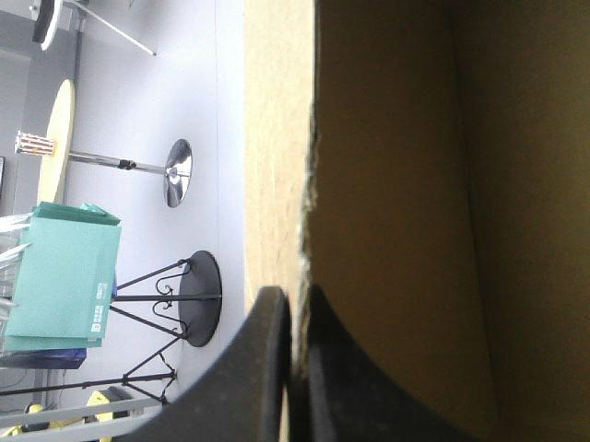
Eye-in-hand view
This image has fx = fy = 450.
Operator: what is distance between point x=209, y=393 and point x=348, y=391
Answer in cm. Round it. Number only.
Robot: 2
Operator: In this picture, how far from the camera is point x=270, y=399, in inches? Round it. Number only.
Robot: 3
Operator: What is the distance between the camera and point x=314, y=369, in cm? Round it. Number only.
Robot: 8
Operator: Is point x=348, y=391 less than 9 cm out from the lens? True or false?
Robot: True
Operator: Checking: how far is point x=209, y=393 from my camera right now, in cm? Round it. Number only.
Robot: 7
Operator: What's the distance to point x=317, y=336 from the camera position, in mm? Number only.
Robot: 89
